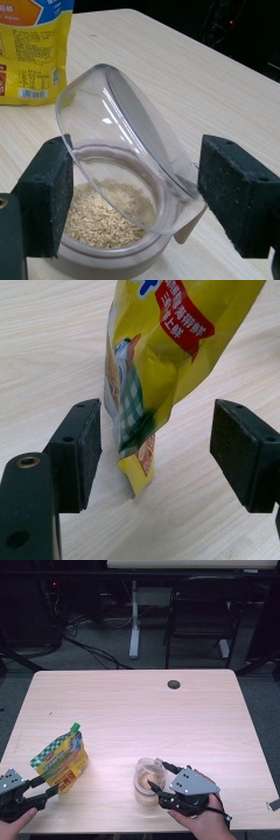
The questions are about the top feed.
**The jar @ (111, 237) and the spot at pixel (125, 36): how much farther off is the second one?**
400 millimeters more distance.

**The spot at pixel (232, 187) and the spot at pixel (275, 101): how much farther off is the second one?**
403 millimeters more distance.

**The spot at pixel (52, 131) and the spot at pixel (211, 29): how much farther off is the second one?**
1678 millimeters more distance.

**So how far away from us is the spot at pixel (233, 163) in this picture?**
Estimated at 83 millimeters.

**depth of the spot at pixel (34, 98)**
Maybe 313 millimeters.

